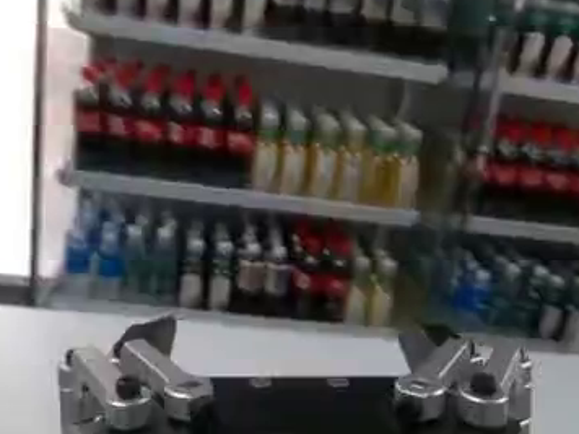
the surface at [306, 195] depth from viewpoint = 1.33 m.
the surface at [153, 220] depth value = 1.39 m.
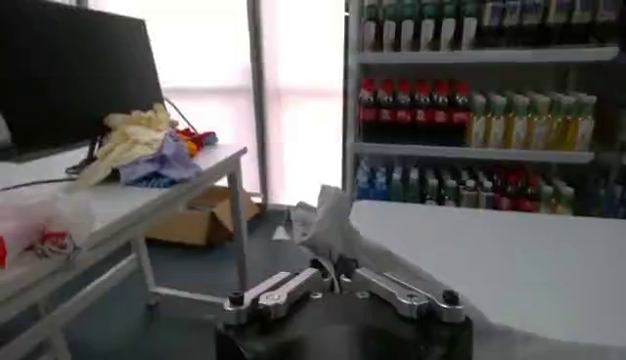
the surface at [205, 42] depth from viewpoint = 2.02 m.
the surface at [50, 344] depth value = 1.01 m.
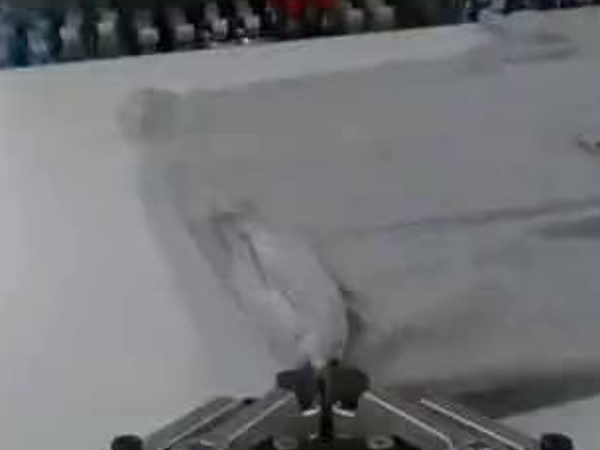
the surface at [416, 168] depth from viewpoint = 0.40 m.
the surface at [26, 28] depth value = 1.33 m.
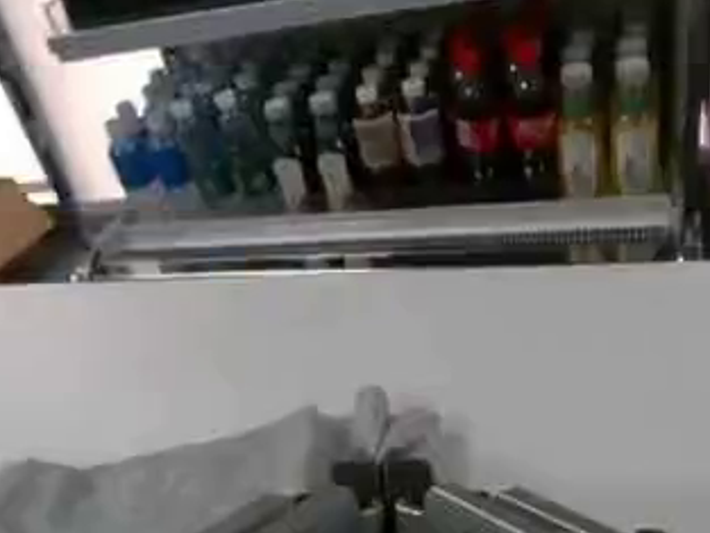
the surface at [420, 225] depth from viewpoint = 1.06 m.
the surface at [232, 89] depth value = 1.20 m.
